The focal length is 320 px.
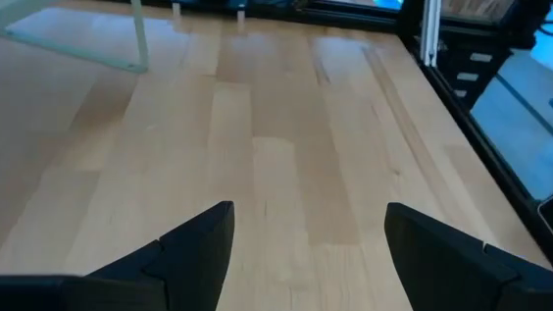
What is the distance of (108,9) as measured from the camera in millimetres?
516

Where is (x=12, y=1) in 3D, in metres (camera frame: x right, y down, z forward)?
(-0.179, -0.104, 0.216)

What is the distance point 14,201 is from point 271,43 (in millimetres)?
394

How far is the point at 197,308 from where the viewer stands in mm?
74

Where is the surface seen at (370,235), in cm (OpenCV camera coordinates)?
(8.7, 7.5, 29.2)

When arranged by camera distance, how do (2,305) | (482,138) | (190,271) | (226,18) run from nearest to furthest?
(2,305) < (190,271) < (482,138) < (226,18)

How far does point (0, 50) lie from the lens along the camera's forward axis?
1.321 ft

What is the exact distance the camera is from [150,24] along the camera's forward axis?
1.651 ft

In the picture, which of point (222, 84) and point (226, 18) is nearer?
point (222, 84)

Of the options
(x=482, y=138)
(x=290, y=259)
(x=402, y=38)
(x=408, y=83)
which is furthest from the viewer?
(x=402, y=38)

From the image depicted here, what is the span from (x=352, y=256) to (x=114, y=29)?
46.0 cm

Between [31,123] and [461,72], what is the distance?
739 mm

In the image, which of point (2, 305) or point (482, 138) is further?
point (482, 138)

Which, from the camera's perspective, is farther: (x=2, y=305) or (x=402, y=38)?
(x=402, y=38)

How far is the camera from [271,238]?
27.6 centimetres

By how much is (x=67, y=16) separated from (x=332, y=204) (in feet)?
1.594

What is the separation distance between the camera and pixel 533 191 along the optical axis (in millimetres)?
363

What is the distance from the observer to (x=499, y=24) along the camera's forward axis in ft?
2.133

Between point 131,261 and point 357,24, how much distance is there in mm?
624

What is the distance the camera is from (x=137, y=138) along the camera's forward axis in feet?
1.091

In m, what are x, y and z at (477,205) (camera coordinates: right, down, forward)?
(0.218, 0.054, 0.338)

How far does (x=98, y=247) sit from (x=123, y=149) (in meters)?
0.108

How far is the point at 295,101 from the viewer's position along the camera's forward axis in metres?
0.417
